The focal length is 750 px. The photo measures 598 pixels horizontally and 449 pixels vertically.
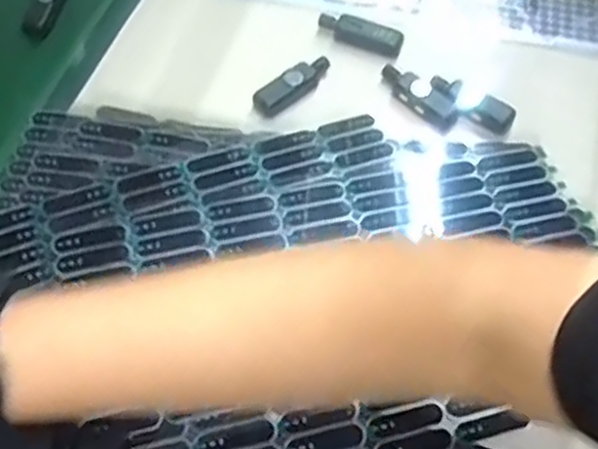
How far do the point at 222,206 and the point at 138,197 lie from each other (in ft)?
0.158

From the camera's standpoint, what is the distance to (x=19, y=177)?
1.440ft

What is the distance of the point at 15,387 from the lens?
25.4 centimetres

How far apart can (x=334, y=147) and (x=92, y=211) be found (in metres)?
0.147

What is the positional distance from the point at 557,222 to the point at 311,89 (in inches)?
6.91

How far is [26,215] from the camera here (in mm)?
419

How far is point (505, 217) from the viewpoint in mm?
429

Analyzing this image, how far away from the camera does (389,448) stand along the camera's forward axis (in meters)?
0.359

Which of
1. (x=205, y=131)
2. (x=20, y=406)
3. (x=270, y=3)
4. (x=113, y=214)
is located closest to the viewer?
(x=20, y=406)

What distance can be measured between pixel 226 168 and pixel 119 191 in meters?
0.063

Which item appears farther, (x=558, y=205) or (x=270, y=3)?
(x=270, y=3)

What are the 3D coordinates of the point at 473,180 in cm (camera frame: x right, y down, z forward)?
(10.4, -2.6, 44.2)

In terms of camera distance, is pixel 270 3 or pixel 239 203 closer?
pixel 239 203

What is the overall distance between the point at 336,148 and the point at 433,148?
0.200ft

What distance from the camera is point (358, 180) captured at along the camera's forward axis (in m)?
0.439

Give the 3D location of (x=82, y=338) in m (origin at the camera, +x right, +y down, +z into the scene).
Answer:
(-0.076, 0.040, 0.262)

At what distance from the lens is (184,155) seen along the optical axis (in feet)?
1.473

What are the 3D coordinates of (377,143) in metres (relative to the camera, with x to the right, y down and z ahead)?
(0.048, -0.049, 0.459)

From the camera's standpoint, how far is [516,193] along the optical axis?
0.440 metres

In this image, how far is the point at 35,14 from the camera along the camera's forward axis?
519 mm

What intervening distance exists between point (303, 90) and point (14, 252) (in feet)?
0.660

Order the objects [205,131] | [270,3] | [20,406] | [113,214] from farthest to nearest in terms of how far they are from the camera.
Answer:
[270,3]
[205,131]
[113,214]
[20,406]

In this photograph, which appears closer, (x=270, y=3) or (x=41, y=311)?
(x=41, y=311)
